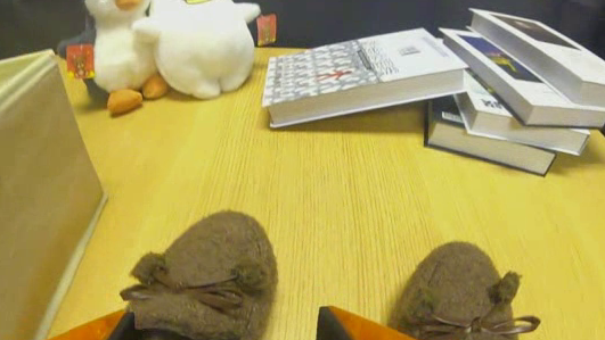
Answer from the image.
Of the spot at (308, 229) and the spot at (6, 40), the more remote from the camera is the spot at (6, 40).
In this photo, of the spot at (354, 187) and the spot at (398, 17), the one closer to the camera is the spot at (354, 187).
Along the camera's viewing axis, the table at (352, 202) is 35.6 cm out.
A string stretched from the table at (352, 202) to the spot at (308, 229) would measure 5.6 cm.
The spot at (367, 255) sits 30.8 cm from the camera.
